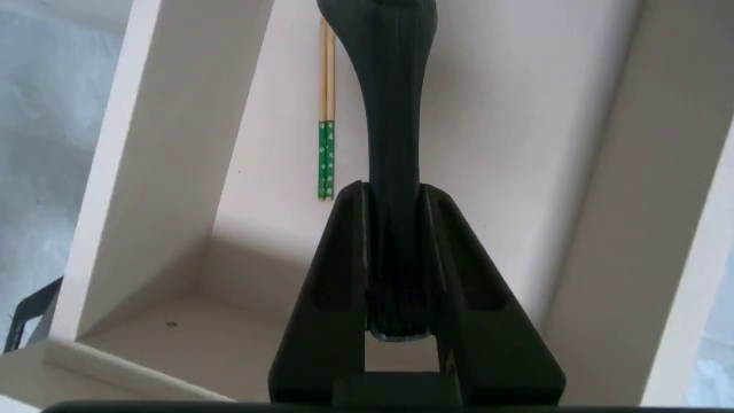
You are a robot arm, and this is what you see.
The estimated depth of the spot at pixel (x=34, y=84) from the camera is 0.846 m.
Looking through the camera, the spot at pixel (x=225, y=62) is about 0.308 m away.
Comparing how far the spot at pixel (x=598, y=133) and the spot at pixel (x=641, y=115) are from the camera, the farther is the spot at pixel (x=598, y=133).
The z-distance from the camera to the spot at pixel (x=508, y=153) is 0.340 m.
